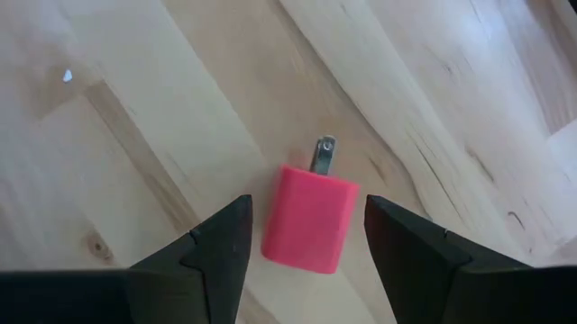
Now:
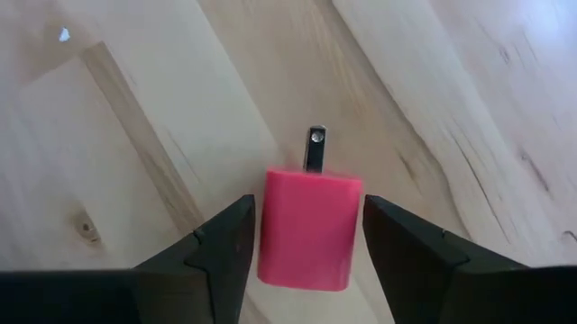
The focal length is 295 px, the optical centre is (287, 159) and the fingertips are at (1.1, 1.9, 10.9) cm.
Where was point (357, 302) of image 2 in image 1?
[342, 283]
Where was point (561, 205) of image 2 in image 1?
[504, 192]
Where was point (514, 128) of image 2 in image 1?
[461, 130]
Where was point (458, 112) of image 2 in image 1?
[415, 121]
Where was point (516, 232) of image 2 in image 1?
[470, 216]
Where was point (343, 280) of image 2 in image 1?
[333, 264]
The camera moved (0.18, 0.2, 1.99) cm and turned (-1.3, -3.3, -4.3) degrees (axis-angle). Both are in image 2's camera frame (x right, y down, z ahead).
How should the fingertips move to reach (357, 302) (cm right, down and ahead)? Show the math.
In image 1: (342, 283)
Lens distortion: small, but the shift is too small to rely on once the turn is undone
Depth by eye: about 13.0 cm
Right of the camera = (x - centre x) * depth / focal length = (357 - 287) * 13.0 / 295 = 3.1 cm
Down from the camera = (y - centre y) * depth / focal length = (302 - 159) * 13.0 / 295 = 6.3 cm
From the fingertips = (right, down, depth) - fingertips = (3.1, 6.3, 13.0) - (1.1, 1.9, 10.9) = (2.0, 4.4, 2.1) cm
Between the fingers? no
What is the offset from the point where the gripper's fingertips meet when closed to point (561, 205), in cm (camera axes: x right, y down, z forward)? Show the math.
In image 1: (504, 192)
Lens distortion: small
Without the rotation = (504, 192) rotated by (1.3, 3.3, 4.3) degrees = (528, 204)
Disparity in x = 528 - 561 = -33 px
Pixels from centre = 528 - 287 = 241 px
Depth = (focal length * move right - pixels from centre * move ahead) / disparity = (295 * 0.18 - 241 * 1.99) / (-33) = (53.1 - 479.59) / (-33) = -426.49 / (-33) = 12.9 cm
Right of the camera = (x - centre x) * depth / focal length = (561 - 287) * 12.9 / 295 = 12.0 cm
Down from the camera = (y - centre y) * depth / focal length = (205 - 159) * 12.9 / 295 = 2.0 cm
From the fingertips = (right, down, depth) - fingertips = (12.0, 2.0, 12.9) - (1.1, 1.9, 10.9) = (10.9, 0.1, 2.0) cm
Between the fingers? no
